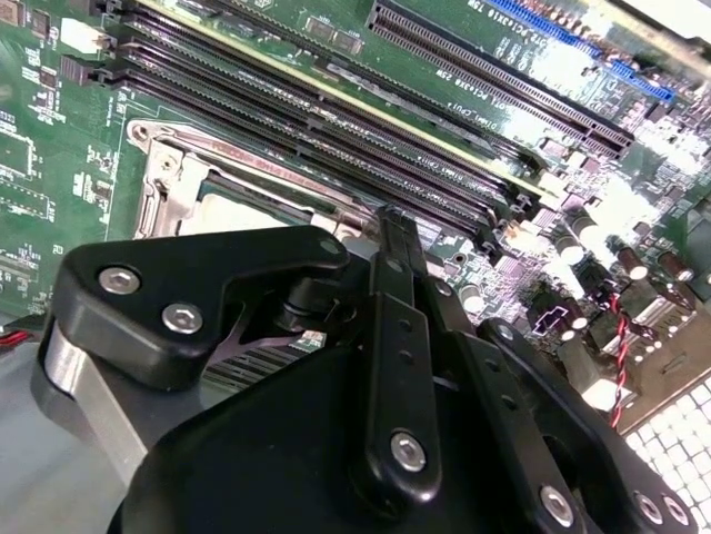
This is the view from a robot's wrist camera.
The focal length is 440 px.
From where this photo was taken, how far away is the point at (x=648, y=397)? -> In camera coordinates, the point at (x=648, y=397) has a depth of 6.5 in.
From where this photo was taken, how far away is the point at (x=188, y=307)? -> In camera coordinates, the point at (x=188, y=307) has a depth of 3.0 in.
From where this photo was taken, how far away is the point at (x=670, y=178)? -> In camera coordinates, the point at (x=670, y=178) has a depth of 5.9 in.
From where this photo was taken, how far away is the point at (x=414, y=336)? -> In camera coordinates, the point at (x=414, y=336) has a depth of 3.5 in.
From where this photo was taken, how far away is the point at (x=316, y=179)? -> In camera coordinates, the point at (x=316, y=179) has a depth of 6.2 in.
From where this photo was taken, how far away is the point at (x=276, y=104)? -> In camera coordinates, the point at (x=276, y=104) has a depth of 5.6 in.
